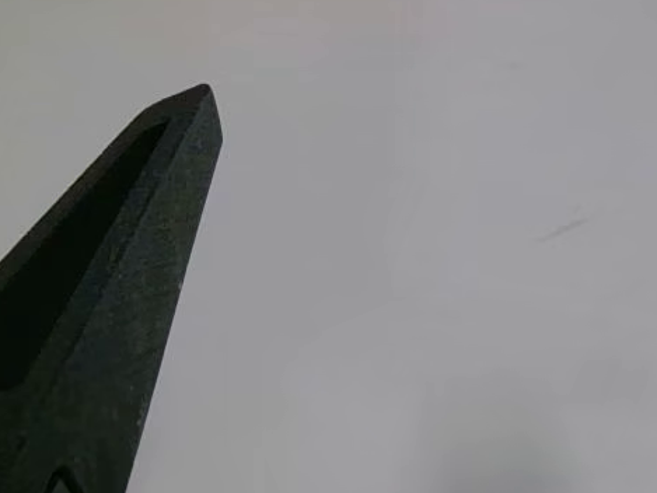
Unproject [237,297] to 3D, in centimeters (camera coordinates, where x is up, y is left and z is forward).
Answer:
(-1.3, 2.4, 26.1)

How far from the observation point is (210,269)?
0.267 meters

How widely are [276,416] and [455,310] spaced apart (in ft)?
0.193

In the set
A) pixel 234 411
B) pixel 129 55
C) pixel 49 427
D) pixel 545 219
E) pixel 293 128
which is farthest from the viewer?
pixel 129 55

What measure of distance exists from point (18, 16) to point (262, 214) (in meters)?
0.133

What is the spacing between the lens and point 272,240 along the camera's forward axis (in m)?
0.275

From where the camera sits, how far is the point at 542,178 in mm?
297

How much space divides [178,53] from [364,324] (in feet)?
0.443

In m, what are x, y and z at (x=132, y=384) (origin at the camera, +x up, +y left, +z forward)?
(-0.013, 0.019, 0.097)

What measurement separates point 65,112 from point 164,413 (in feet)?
0.396

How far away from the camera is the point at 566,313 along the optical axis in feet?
0.853

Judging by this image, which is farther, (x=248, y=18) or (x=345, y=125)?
(x=248, y=18)

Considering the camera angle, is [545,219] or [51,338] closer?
[51,338]

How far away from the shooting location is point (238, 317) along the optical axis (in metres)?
0.256

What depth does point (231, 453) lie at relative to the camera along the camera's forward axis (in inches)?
9.02

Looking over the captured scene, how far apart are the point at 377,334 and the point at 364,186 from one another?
0.188 feet

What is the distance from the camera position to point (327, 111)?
31.7 centimetres

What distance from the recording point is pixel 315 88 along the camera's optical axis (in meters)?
0.325

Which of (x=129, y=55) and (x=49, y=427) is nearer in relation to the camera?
(x=49, y=427)

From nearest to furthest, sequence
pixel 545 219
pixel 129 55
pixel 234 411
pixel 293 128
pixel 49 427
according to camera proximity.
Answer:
pixel 49 427 < pixel 234 411 < pixel 545 219 < pixel 293 128 < pixel 129 55

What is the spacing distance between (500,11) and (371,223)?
135 millimetres

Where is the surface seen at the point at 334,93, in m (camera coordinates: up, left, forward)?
(0.055, -0.003, 0.323)

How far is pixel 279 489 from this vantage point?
0.732 feet
